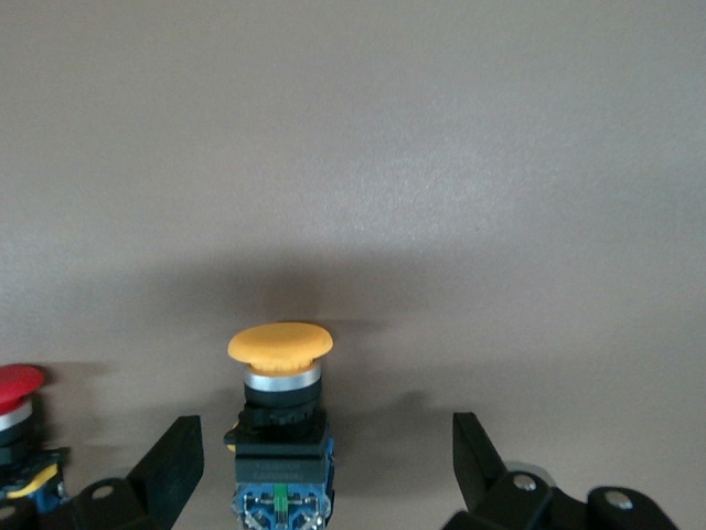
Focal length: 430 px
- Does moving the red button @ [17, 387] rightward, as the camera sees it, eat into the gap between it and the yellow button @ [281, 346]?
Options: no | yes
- yes
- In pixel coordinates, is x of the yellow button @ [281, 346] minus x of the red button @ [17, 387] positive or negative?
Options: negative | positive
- positive
